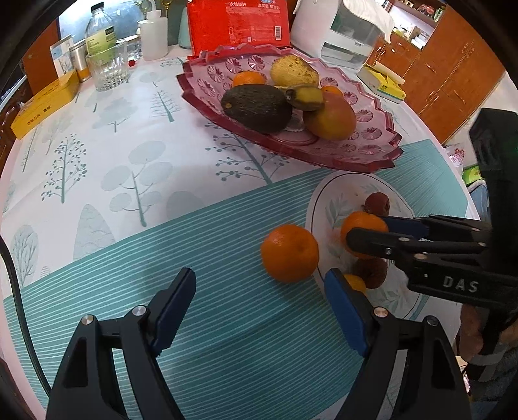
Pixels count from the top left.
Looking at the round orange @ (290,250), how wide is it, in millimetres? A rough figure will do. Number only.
44
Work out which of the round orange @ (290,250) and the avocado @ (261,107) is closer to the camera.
round orange
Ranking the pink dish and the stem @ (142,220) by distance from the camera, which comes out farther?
pink dish
